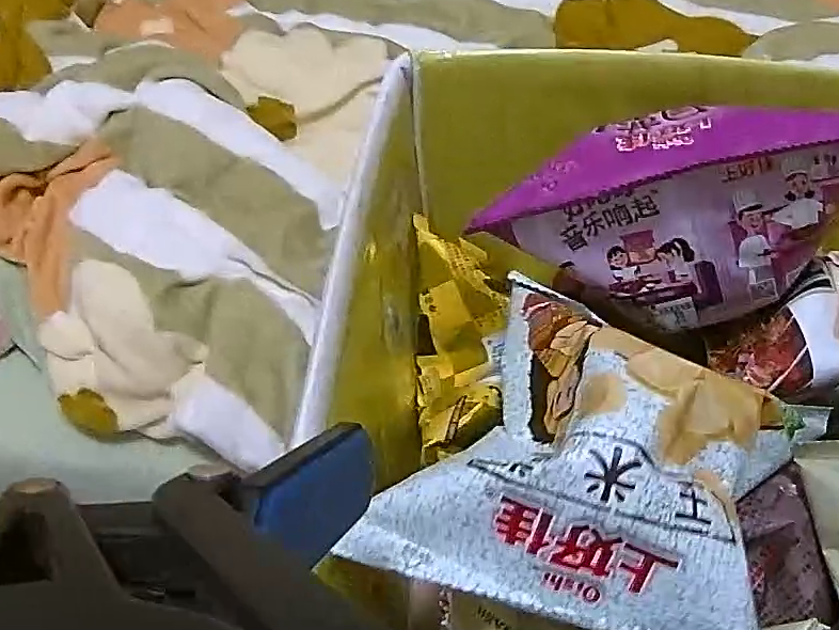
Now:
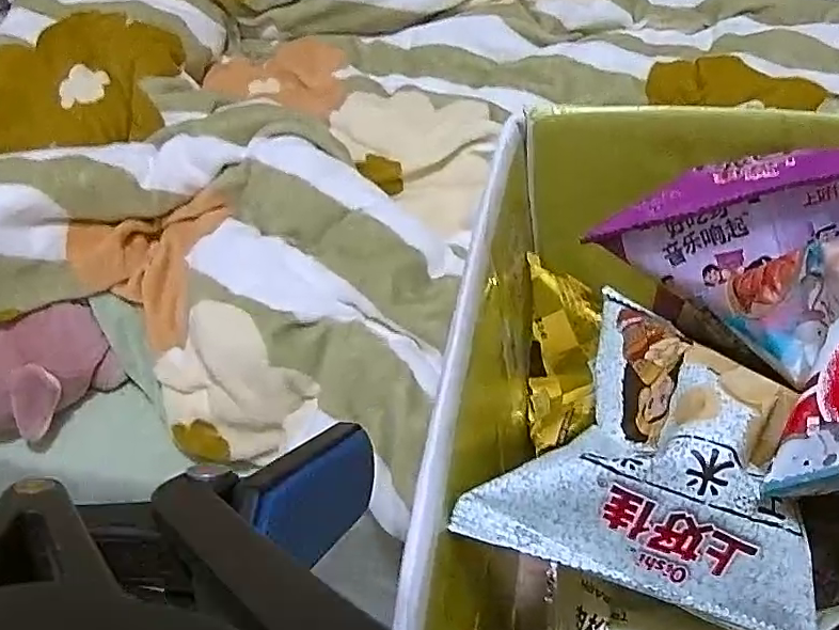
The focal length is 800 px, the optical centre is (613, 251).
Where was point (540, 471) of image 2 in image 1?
[425, 482]
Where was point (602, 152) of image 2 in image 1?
[498, 99]
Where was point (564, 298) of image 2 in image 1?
[454, 267]
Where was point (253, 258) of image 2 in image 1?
[139, 213]
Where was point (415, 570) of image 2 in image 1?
hidden
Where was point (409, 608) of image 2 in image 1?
out of view
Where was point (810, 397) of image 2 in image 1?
moved
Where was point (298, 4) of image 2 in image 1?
out of view
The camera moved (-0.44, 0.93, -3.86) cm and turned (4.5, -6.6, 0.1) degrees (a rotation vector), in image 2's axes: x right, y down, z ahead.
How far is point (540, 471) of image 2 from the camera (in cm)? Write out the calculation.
Same point in image 1: (425, 482)
Lens distortion: too large to triangulate
Depth ≈ 21.8 cm
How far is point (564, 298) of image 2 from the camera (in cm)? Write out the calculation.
Same point in image 1: (454, 267)
Lens distortion: small
Without the rotation = (454, 267) rotated by (-4.5, 6.6, -0.1) degrees = (548, 330)
Disparity in y = 330 - 298 = 32 px
Pixels from centre = 330 - 251 = 79 px
Depth = (focal length · move down - pixels from centre · move ahead) / disparity = (800 · 0.93 - 79 · (-3.86)) / 32 = (744 - (-304.94)) / 32 = 1048.94 / 32 = 32.8 cm
